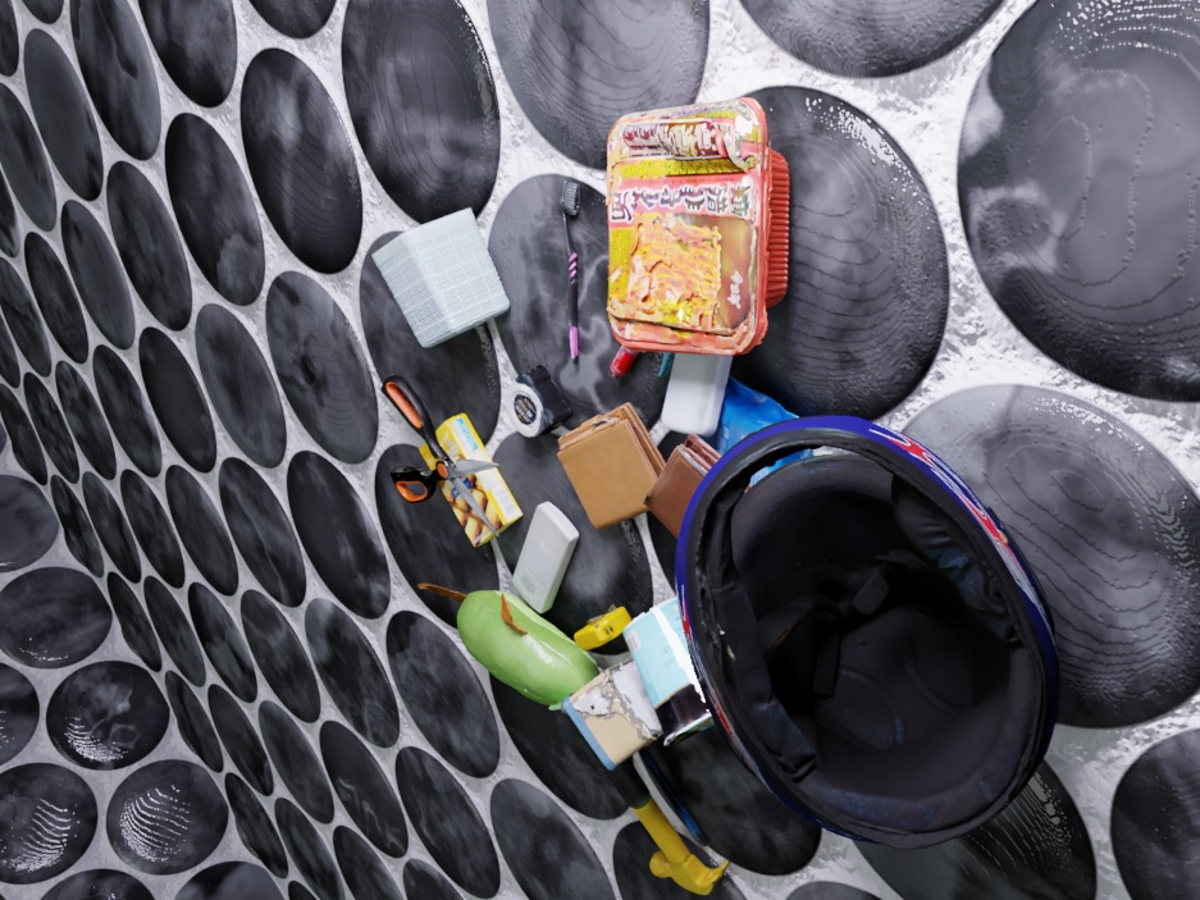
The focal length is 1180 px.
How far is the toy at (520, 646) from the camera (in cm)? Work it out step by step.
Endpoints: (420, 583), (568, 696)
Real size ≈ 21.8 cm
Size in pixels = √((568 - 420)² + (696 - 583)²) = 186 px
Distance = focal length × real size / size in pixels = 1180 × 21.8 / 186 = 138.3 cm
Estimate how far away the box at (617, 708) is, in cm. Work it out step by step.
Endpoints: (565, 714), (635, 662)
Real size ≈ 8.9 cm
Size in pixels = √((635 - 565)² + (714 - 662)²) = 87 px
Distance = focal length × real size / size in pixels = 1180 × 8.9 / 87 = 120.7 cm
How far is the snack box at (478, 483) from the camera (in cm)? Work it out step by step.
Endpoints: (439, 427), (502, 533)
Real size ≈ 14.5 cm
Size in pixels = √((502 - 439)² + (533 - 427)²) = 123 px
Distance = focal length × real size / size in pixels = 1180 × 14.5 / 123 = 139.1 cm
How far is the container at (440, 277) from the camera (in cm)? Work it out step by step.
Endpoints: (418, 226), (466, 331)
Real size ≈ 11.9 cm
Size in pixels = √((466 - 418)² + (331 - 226)²) = 115 px
Distance = focal length × real size / size in pixels = 1180 × 11.9 / 115 = 122.1 cm
